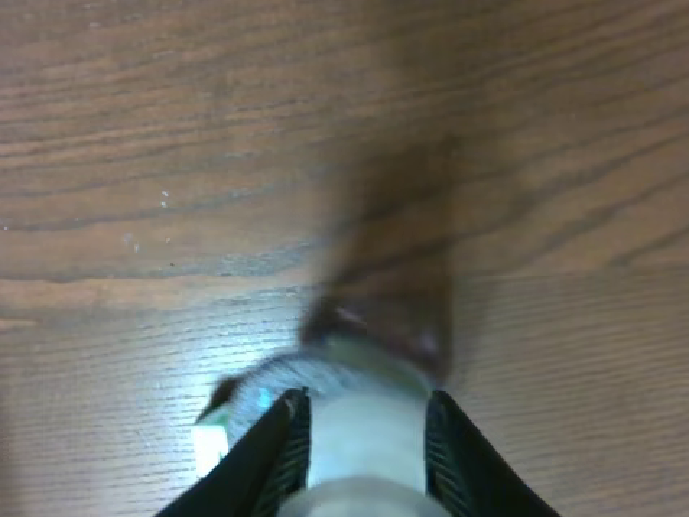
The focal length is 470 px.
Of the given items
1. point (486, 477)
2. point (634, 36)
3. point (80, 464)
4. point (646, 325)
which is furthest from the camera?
point (80, 464)

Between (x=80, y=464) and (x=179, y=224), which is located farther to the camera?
(x=80, y=464)

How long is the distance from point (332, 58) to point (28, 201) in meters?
0.16

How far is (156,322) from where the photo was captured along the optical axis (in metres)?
0.23

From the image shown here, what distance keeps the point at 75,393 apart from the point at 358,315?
15.2 cm

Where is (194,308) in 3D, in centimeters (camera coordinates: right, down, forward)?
(-7.3, 2.4, 23.2)

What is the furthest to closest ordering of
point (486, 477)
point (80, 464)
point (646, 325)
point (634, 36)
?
point (80, 464)
point (646, 325)
point (634, 36)
point (486, 477)

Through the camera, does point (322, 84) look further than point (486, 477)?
Yes

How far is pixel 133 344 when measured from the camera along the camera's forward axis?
238 mm

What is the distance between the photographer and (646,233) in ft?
0.70

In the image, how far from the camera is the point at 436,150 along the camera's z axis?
21.1 centimetres

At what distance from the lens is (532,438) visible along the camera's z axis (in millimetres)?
235

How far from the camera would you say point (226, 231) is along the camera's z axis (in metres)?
0.22

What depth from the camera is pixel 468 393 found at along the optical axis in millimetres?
233

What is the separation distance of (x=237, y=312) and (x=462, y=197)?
121mm

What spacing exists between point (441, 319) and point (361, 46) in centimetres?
13.1

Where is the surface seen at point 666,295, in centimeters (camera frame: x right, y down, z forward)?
(15.5, 1.8, 21.7)

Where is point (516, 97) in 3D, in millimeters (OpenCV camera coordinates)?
(77, -72, 205)

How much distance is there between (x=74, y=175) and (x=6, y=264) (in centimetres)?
5.8

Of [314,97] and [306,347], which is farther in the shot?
[306,347]

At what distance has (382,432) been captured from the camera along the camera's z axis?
21.1 cm

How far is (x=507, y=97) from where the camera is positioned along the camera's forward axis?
20.5 centimetres

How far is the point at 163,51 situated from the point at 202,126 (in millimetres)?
36
